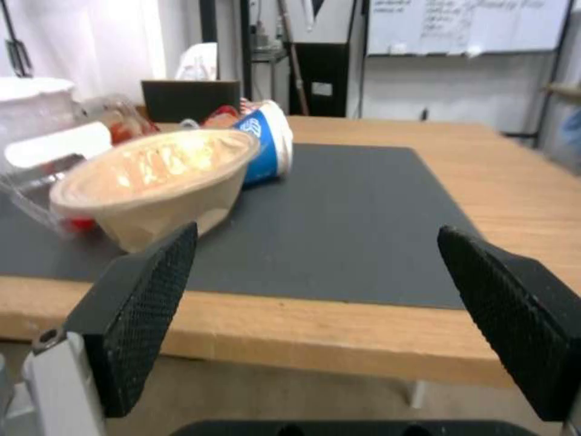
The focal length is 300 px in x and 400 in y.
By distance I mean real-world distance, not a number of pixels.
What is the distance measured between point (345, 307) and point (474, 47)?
105.97 inches

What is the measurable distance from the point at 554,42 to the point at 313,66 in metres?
1.857

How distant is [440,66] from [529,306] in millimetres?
2955

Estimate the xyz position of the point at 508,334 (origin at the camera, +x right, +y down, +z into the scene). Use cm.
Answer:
(6.3, 2.5, 8.4)

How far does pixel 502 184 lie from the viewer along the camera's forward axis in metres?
0.397

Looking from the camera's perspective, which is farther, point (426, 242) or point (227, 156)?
point (227, 156)

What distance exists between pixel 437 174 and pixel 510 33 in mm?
2535

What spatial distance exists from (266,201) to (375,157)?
0.226 m

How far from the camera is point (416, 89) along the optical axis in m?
2.630

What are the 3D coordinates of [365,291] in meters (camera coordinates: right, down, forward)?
(0.059, 0.043, 0.233)

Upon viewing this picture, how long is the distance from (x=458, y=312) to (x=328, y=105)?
2582 mm

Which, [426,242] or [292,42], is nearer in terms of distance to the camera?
[426,242]

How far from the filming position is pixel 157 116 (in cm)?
70.8

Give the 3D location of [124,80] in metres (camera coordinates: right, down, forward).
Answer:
(-0.428, -0.271, 0.756)

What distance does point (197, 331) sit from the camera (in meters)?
0.204

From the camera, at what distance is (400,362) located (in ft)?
0.617

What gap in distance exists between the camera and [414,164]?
0.464 metres

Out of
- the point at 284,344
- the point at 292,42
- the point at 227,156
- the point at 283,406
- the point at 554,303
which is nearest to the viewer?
the point at 554,303

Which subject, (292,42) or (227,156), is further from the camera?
(292,42)

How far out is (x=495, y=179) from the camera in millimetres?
413

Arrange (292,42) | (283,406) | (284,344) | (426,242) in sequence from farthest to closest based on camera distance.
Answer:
(292,42) → (283,406) → (426,242) → (284,344)

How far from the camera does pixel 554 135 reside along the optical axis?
2403 millimetres

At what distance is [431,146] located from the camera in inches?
21.31
